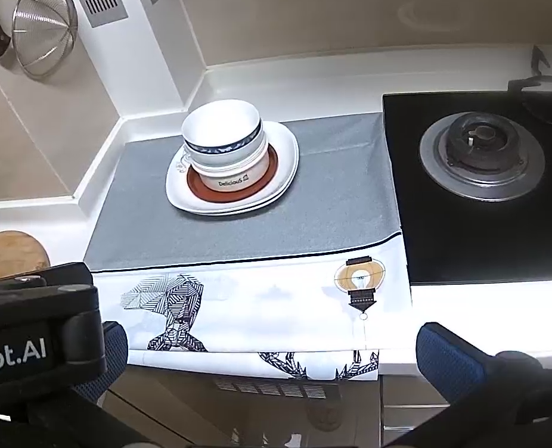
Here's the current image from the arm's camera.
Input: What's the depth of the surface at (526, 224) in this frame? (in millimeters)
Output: 546 mm
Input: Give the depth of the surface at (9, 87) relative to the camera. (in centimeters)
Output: 57 cm
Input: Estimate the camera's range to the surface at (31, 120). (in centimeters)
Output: 62 cm
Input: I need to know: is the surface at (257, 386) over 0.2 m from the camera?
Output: yes
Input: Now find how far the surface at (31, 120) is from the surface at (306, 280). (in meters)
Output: 0.49 m
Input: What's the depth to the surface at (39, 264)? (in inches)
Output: 27 in
